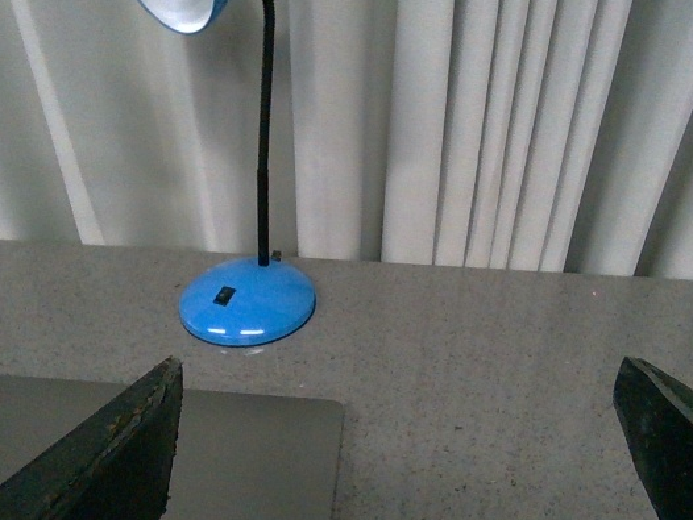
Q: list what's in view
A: blue lamp, pale curtain, flat grey panel, speckled grey surface, two dark gripper fingers
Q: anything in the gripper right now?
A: No, it's empty
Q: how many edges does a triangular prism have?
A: A triangular prism has 9 edges.
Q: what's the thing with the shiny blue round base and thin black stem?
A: It looks like a desk lamp with a flexible neck.
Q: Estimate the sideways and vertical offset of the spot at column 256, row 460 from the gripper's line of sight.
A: Left 8 cm, down 25 cm.
